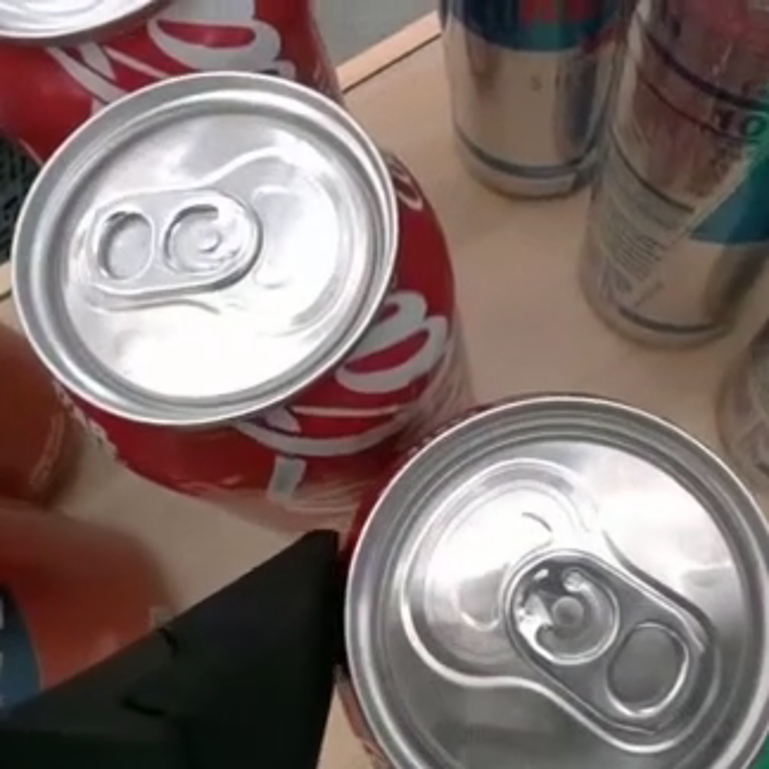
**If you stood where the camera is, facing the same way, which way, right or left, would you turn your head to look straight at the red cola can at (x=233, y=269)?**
left

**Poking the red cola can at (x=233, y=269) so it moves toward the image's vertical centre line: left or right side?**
left

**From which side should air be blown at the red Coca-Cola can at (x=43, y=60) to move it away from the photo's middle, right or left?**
right

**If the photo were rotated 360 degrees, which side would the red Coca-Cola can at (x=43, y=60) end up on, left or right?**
left

